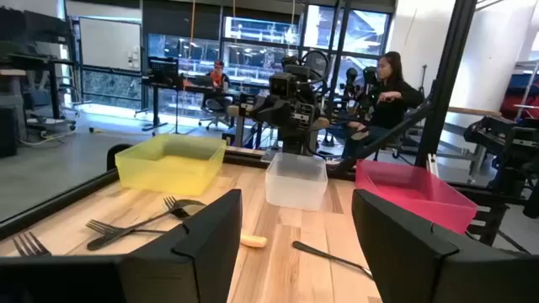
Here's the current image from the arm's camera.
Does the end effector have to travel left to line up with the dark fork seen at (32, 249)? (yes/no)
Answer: yes
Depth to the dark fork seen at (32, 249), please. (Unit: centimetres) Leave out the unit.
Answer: 34.9
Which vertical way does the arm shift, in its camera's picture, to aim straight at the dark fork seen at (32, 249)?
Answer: down
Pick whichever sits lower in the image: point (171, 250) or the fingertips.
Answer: point (171, 250)
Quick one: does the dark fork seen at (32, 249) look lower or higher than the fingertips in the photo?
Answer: lower
